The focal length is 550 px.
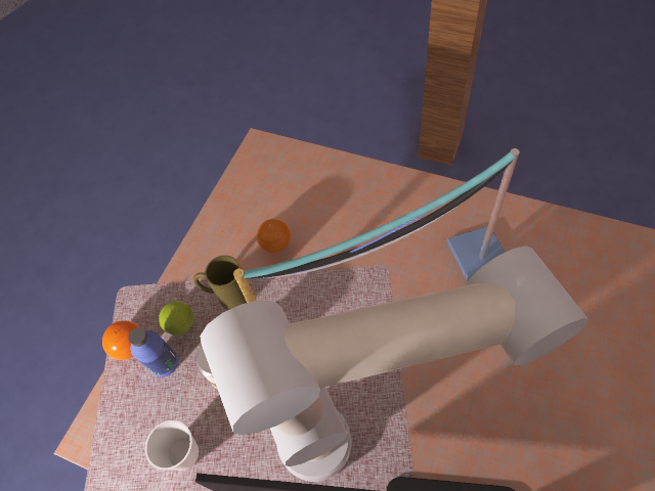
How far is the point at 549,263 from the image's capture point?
111.9 centimetres

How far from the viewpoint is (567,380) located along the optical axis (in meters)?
0.996

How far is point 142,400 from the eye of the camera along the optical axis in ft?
3.421

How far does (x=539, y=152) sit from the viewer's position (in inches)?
89.46

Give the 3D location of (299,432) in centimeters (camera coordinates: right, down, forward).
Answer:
(-3.7, 24.8, 73.3)

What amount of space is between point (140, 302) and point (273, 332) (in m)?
0.667

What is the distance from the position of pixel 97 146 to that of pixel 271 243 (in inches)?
67.16

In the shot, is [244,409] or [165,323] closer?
[244,409]

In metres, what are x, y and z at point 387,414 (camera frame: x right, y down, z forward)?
(0.108, 0.304, 0.991)

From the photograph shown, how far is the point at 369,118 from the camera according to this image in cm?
245.0

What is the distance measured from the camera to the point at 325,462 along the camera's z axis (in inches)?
36.42

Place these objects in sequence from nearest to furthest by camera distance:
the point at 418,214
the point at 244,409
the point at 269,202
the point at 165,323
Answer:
1. the point at 244,409
2. the point at 418,214
3. the point at 165,323
4. the point at 269,202

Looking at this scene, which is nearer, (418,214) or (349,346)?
(349,346)

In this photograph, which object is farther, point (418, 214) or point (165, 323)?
point (165, 323)

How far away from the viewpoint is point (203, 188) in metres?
2.324

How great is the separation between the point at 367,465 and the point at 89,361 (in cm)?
136.8

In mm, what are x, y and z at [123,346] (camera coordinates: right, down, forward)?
(-384, 189, 1036)

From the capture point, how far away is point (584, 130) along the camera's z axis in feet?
7.588

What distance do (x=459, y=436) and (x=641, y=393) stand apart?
332mm

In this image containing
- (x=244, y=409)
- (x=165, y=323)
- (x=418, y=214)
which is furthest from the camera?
(x=165, y=323)

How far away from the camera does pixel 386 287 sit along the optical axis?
44.12 inches

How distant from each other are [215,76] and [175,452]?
208.6 centimetres

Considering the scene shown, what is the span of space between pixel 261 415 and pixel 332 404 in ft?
0.853
